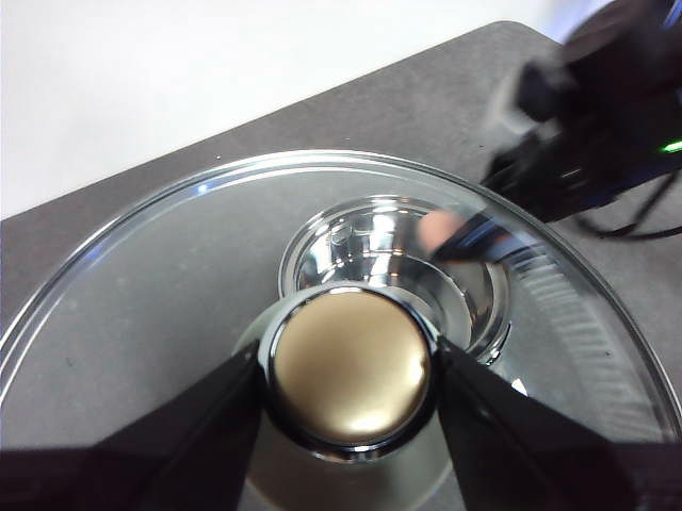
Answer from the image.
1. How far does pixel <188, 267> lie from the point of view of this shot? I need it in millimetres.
About 621 mm from the camera.
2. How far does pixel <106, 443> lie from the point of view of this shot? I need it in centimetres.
I'd estimate 7.8 cm.
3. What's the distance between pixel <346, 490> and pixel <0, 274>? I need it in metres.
Approximately 0.703 m.
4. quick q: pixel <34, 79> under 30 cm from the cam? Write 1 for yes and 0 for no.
0
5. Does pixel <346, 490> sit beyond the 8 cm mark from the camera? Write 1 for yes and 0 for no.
1
